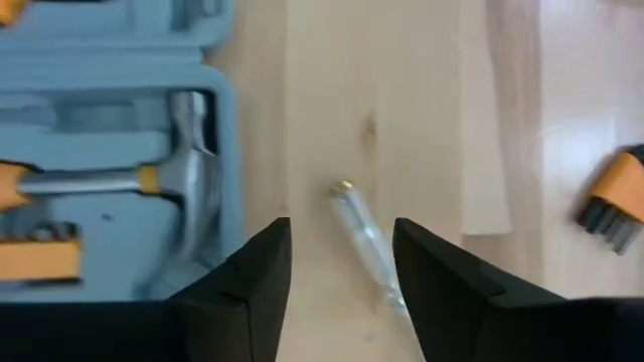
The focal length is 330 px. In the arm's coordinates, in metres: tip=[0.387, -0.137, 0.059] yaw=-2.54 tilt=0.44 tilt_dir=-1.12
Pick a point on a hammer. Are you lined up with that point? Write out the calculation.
Hammer: at (182, 179)
Where the gripper would land: (334, 225)
Gap right in the picture ≈ -0.068 m
Gap up in the picture ≈ 0.021 m
Picture right, in the arm's axes = (cos(yaw), sin(yaw)) = (cos(-2.54), sin(-2.54)) = (-0.824, -0.566)
Picture up, in the arm's axes = (-sin(yaw), cos(yaw)) = (0.566, -0.824)
Move = gap right × picture right + gap up × picture up = -0.068 × (-0.824, -0.566) + 0.021 × (0.566, -0.824) = (0.068, 0.021) m
Goal = tip + move = (0.387, -0.137) + (0.068, 0.021) = (0.455, -0.116) m
Distance to move = √(0.068² + 0.021²) = 0.071 m
Lined up (within 0.02 m)? 0.071 ≥ 0.02, so no
